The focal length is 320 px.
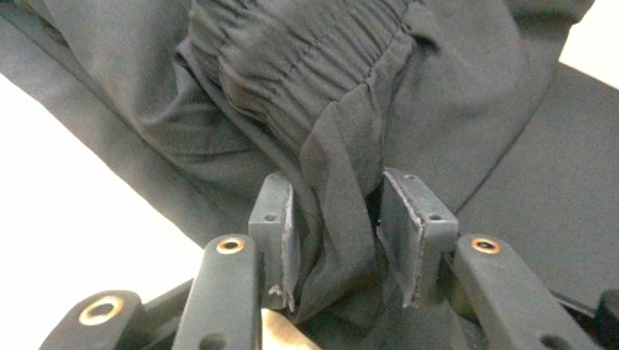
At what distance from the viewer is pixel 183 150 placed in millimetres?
107

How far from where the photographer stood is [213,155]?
4.32 inches

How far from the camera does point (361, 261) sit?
84 mm

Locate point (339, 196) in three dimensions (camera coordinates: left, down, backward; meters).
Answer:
(-0.008, 0.006, -0.088)

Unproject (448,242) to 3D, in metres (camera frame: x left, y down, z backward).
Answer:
(-0.031, 0.015, -0.069)

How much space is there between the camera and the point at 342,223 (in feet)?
0.283

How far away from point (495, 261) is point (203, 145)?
91 millimetres

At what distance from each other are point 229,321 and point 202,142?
72 millimetres

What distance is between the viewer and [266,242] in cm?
7.2

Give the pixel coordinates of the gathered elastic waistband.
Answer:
(307, 66)

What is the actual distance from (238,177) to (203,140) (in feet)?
0.057

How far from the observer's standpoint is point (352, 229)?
8.6 centimetres

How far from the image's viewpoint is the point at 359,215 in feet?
0.282

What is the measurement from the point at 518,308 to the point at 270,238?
0.158 ft

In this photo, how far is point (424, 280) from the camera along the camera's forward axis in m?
0.071
